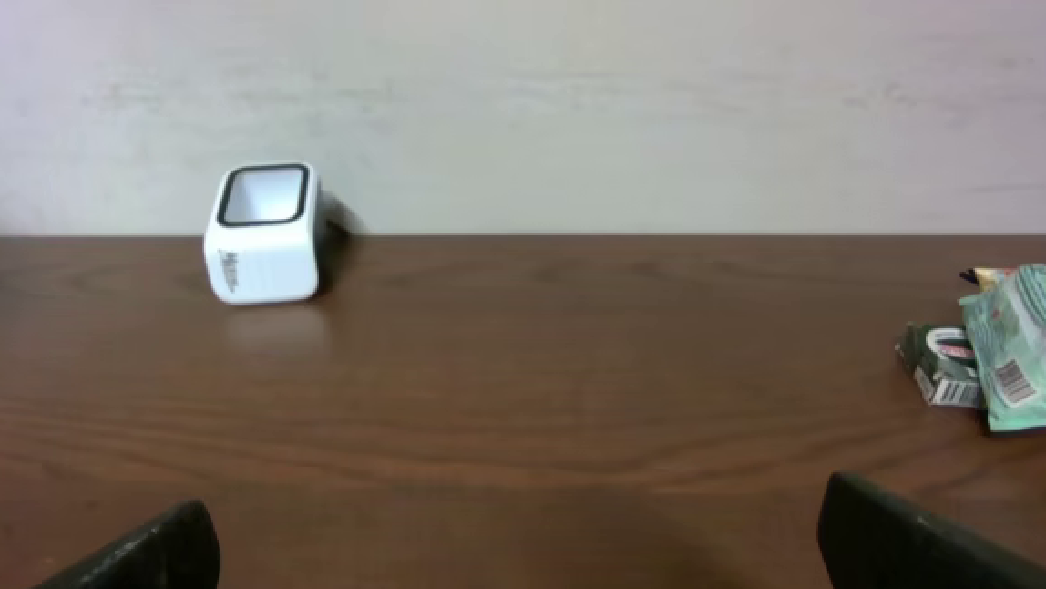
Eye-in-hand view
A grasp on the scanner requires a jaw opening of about 9 cm.
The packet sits 34 cm from the camera.
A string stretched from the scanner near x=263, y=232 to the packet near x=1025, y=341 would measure 51 cm.
